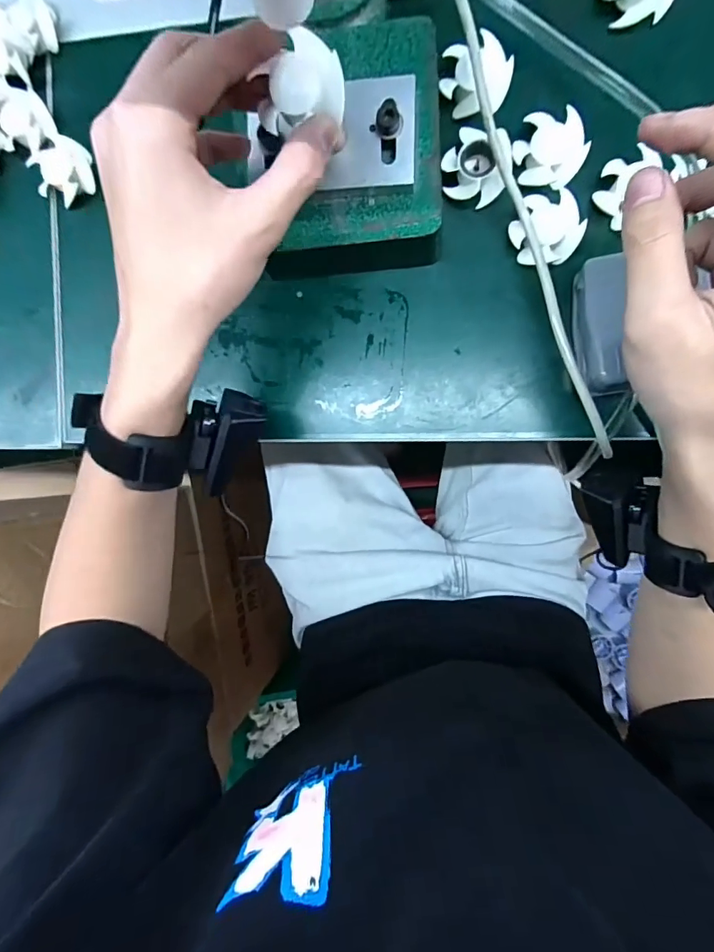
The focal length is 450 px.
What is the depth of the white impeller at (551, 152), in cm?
28.7
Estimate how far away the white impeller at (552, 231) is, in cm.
29.4
